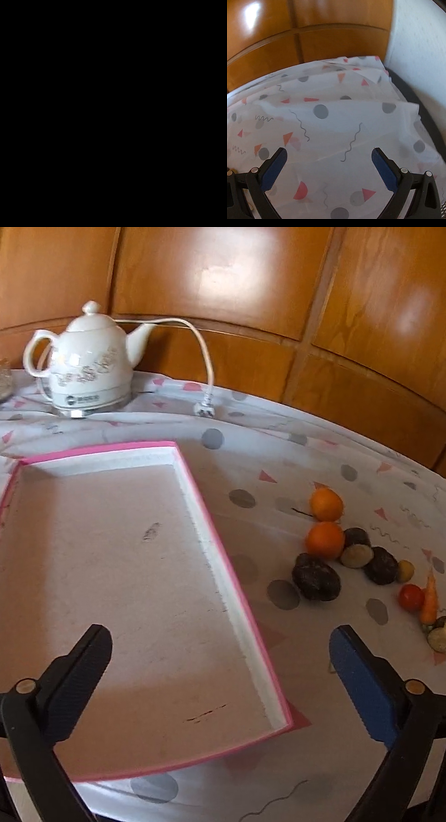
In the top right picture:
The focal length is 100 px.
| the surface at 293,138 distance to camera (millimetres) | 198 |
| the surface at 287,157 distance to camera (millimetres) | 171 |
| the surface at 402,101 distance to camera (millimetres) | 276 |
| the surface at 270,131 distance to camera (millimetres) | 205 |
